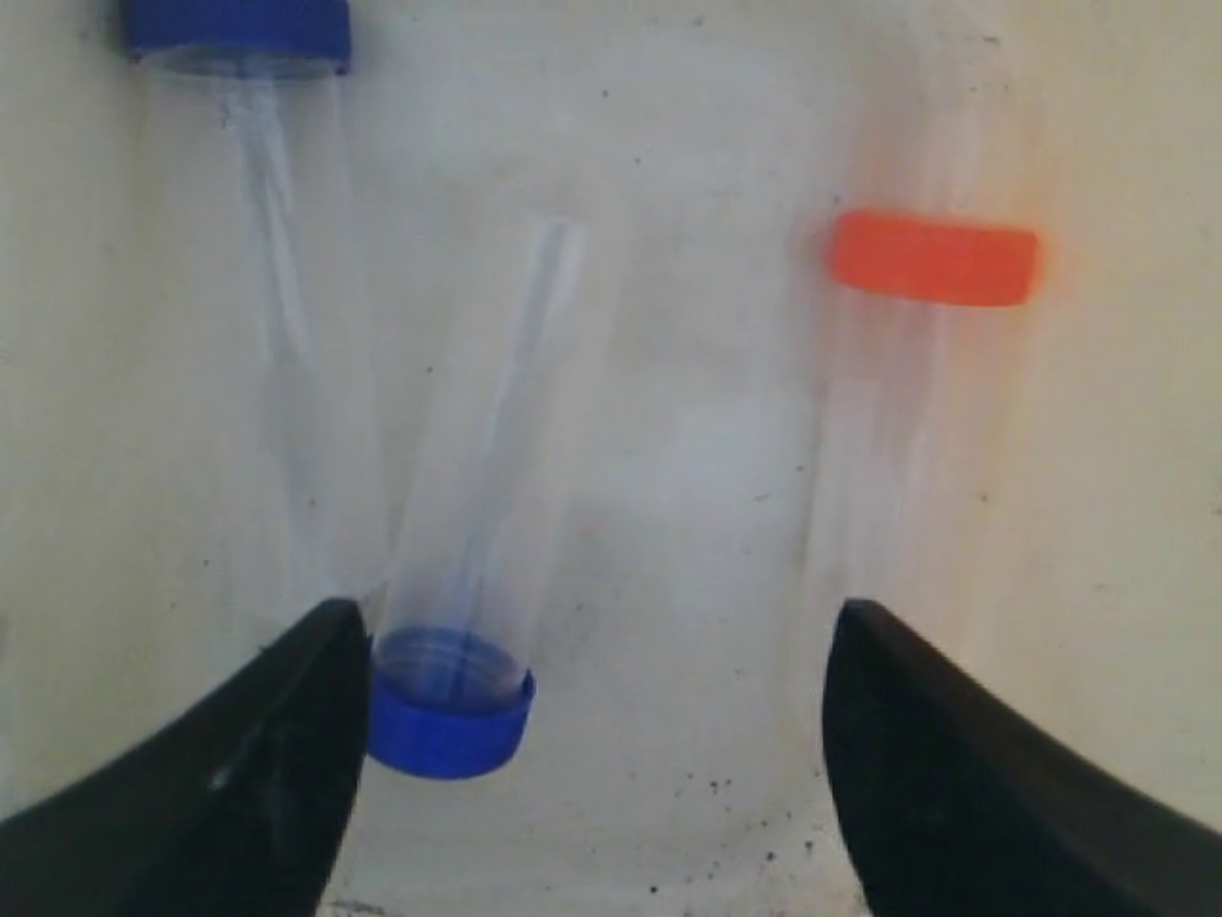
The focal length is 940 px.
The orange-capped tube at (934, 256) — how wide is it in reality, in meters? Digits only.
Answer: 0.015
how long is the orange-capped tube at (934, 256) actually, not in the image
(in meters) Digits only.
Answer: 0.037
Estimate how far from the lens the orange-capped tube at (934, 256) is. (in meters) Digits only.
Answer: 0.164
